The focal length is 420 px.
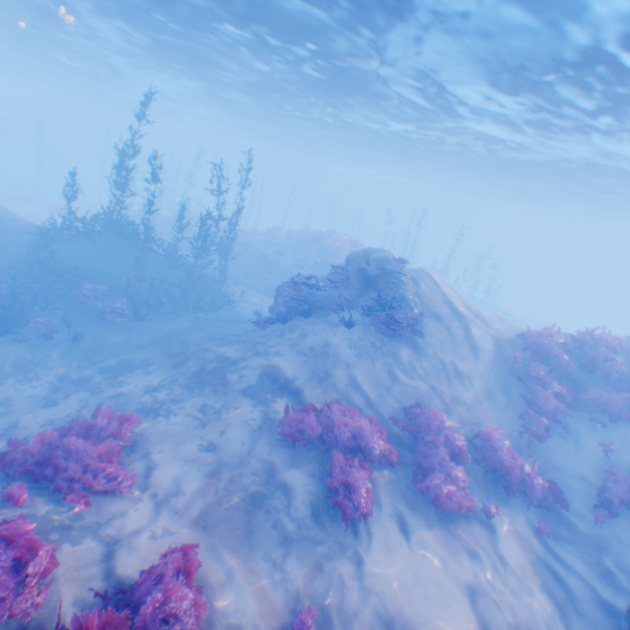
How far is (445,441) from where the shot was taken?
34.2 feet

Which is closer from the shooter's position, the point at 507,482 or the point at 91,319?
the point at 507,482

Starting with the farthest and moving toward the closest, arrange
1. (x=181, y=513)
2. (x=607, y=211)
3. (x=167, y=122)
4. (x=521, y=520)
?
(x=167, y=122) → (x=607, y=211) → (x=521, y=520) → (x=181, y=513)

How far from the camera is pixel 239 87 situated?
29291 mm

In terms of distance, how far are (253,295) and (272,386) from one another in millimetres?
13649

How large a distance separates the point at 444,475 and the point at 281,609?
14.9ft

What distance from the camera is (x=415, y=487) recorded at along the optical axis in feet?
30.2

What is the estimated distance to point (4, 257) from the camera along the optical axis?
18.0 metres

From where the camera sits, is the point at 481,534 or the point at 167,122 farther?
the point at 167,122

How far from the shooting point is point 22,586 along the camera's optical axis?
5592 mm

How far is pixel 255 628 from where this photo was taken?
254 inches

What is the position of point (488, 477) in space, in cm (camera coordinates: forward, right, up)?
(1054, 438, -402)

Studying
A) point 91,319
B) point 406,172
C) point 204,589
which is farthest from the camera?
point 406,172

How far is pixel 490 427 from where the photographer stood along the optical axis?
1105 centimetres

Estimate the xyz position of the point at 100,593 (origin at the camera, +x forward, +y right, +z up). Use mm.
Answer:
(5883, -2730, -3558)

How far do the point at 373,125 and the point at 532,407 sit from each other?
24351mm

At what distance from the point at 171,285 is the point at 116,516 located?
1314 cm

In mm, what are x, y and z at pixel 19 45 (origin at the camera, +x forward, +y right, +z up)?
(35050, -24408, 22479)

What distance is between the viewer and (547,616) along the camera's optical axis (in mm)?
8390

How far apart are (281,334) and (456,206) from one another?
227 feet

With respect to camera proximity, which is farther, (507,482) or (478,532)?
(507,482)

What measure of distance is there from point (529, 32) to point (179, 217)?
16.0 meters

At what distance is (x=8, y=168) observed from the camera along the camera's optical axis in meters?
69.7
